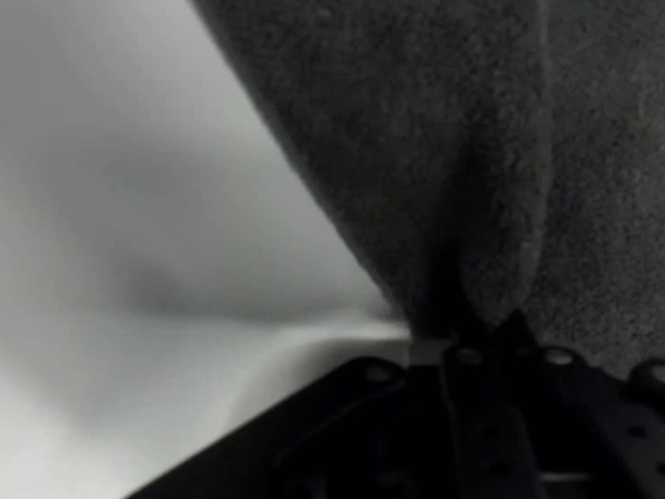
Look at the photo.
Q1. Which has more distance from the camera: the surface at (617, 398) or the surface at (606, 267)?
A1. the surface at (606, 267)

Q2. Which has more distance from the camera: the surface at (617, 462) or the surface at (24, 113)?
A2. the surface at (24, 113)

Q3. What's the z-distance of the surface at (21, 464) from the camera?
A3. 6.5 inches

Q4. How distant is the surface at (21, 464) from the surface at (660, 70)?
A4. 7.7 inches

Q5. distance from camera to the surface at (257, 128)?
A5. 6.2 inches

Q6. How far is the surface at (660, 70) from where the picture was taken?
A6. 6.7 inches

